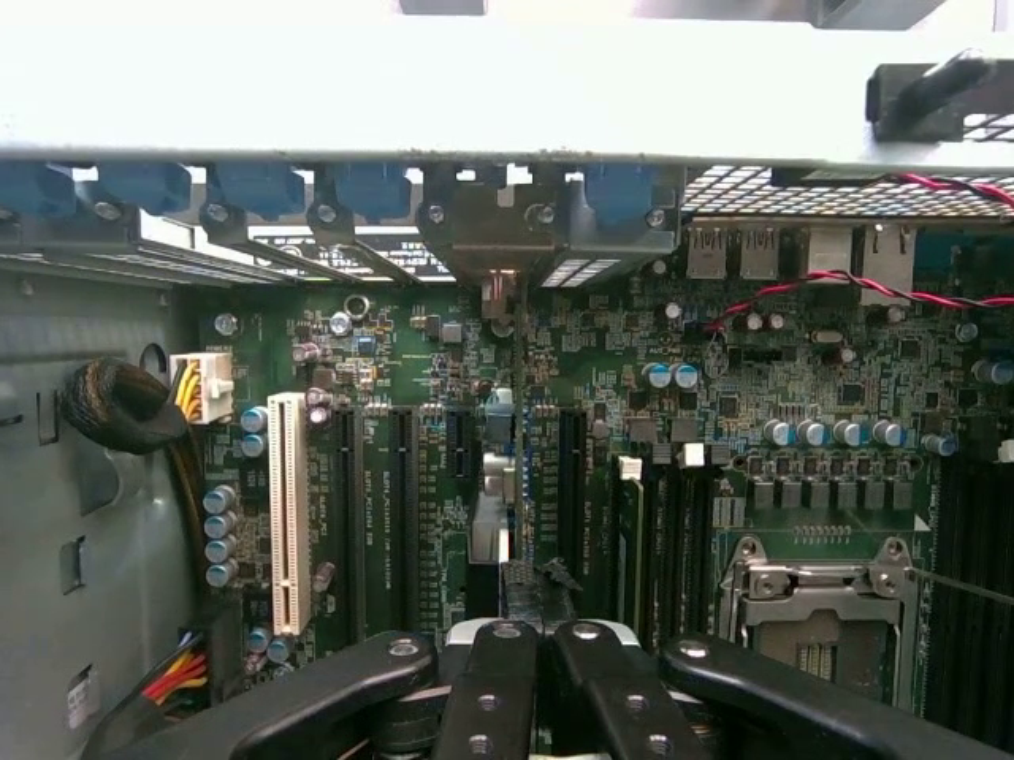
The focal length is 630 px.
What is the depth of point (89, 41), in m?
0.073
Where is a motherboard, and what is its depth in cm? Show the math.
Location: (726, 475)
Edge pixels: (205, 444), (940, 474)
Apparent span = √((940 − 205)² + (474 − 444)²) = 736 px
Real span ≈ 27.4 cm
Distance from the camera = focal length × real span / apparent span = 630 × 27.4 / 736 = 23.5 cm
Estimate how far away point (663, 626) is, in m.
0.233
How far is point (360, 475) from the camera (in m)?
0.229
